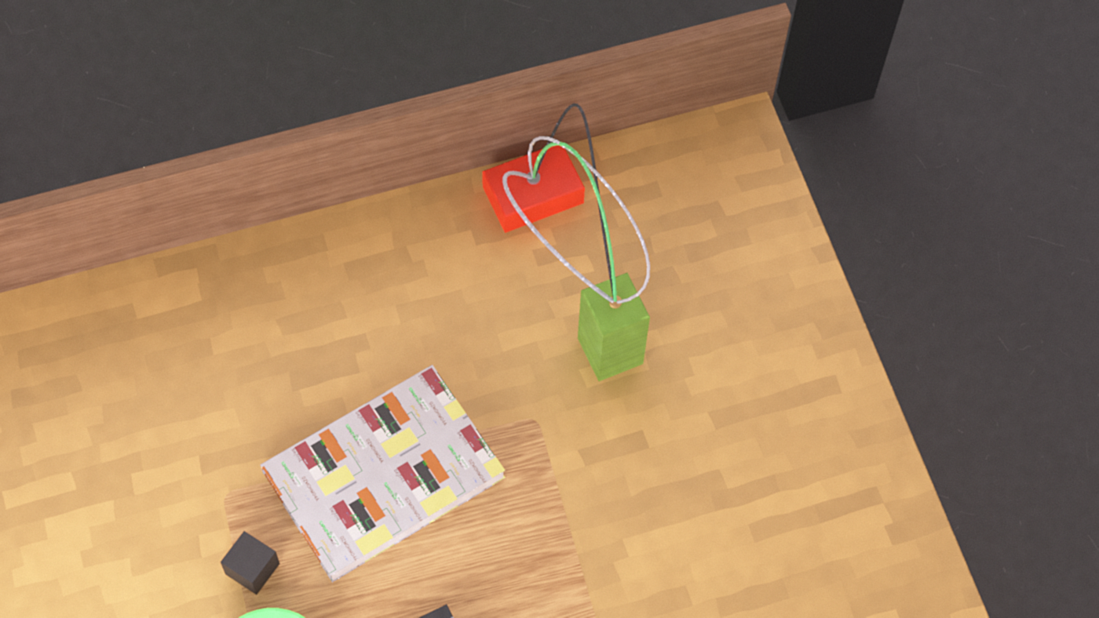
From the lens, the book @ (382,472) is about 2.38 m away.
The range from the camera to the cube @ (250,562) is 2.30 m.
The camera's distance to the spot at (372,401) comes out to 2.42 m.
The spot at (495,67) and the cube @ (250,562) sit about 1.62 m from each other.
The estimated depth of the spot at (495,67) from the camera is 3.72 m.
